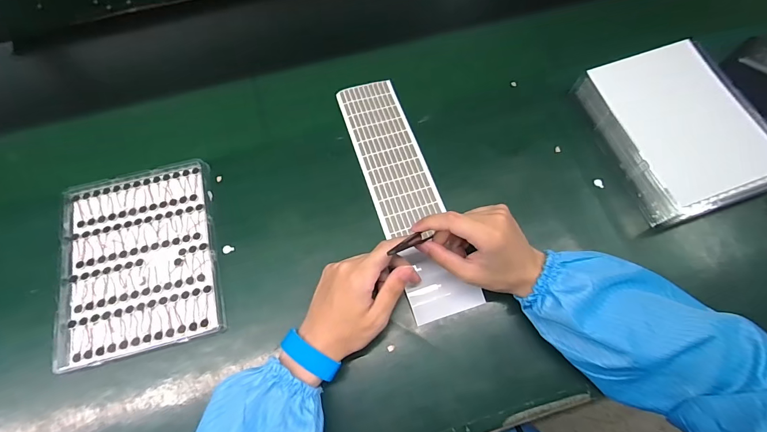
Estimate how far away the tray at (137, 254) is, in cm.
42.5
